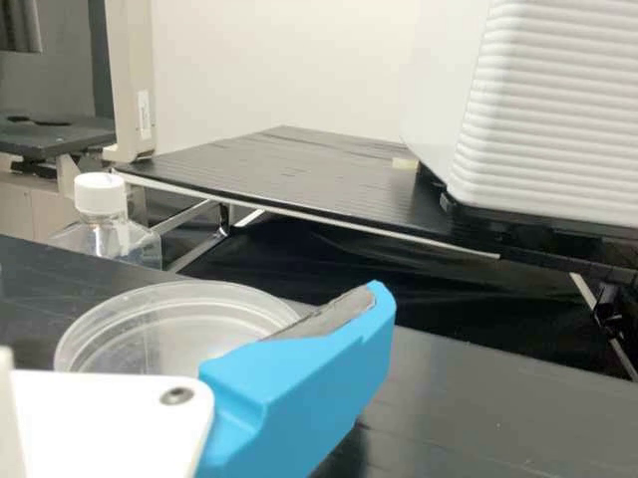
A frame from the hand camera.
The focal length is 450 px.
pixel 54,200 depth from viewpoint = 49.0 centimetres
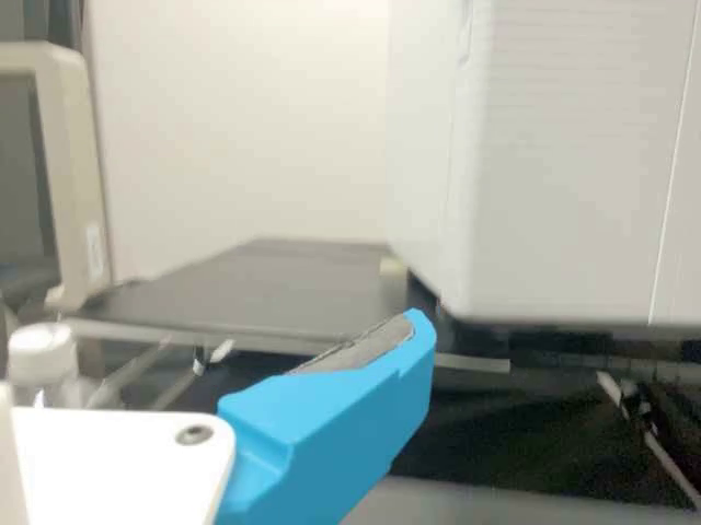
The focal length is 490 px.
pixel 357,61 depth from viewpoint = 100.5 centimetres
